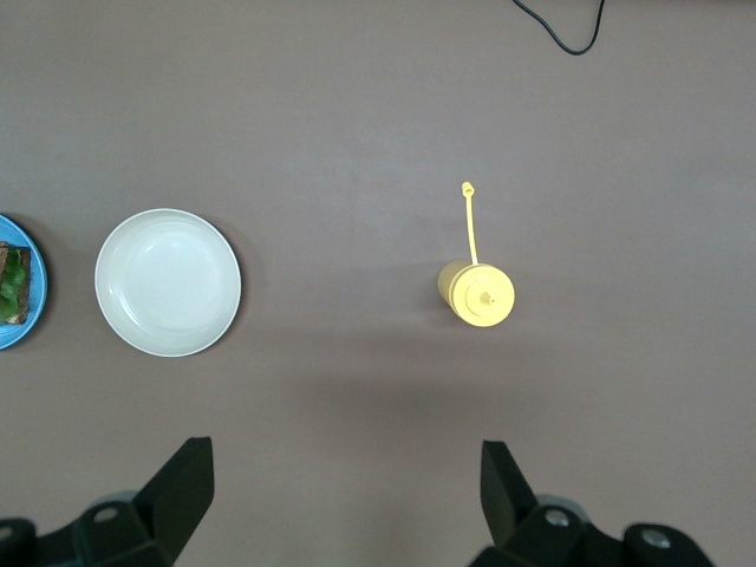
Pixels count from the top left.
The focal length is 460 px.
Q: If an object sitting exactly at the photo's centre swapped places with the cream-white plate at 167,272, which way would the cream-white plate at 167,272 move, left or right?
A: right
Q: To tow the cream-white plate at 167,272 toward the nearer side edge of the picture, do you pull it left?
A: yes
